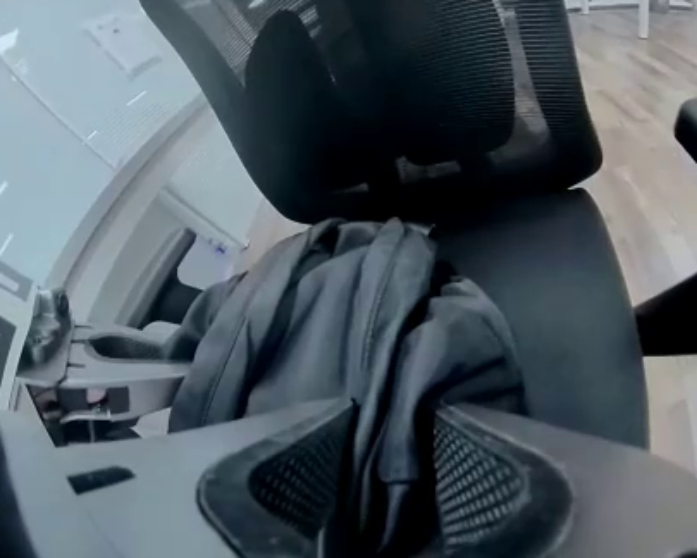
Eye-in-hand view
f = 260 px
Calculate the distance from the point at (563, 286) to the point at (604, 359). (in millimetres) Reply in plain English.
As the crow flies, the point at (563, 286) to the point at (604, 359) is 81mm.
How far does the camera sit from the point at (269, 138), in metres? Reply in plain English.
From where the picture was taken, the point at (269, 138) is about 0.344m away.
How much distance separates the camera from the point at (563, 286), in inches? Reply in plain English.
From the lens, the point at (563, 286) is about 8.1in away.
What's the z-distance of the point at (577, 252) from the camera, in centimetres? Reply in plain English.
Along the camera's viewing axis, the point at (577, 252) is 21.1cm out.
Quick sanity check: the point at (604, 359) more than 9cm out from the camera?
yep
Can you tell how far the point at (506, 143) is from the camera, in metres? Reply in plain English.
Measured from the camera, the point at (506, 143) is 0.222m away.
